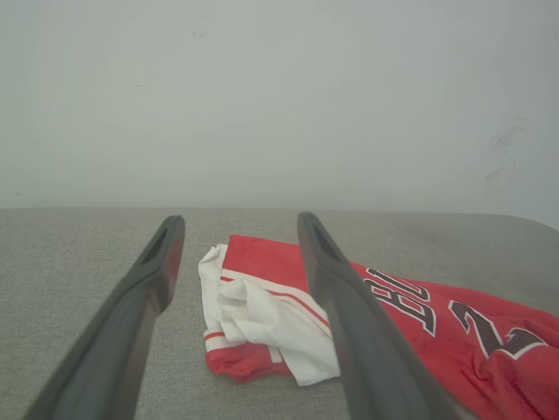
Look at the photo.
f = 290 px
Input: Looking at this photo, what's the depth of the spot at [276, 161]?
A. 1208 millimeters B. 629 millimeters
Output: B
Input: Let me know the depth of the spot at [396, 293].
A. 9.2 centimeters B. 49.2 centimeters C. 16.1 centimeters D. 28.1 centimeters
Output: D
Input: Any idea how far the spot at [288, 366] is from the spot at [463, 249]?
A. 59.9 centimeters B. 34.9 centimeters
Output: B
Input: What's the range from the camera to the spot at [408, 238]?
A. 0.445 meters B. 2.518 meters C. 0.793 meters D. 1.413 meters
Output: A
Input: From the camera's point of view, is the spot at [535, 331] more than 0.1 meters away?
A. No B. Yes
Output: B
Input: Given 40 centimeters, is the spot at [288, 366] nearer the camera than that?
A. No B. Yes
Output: B
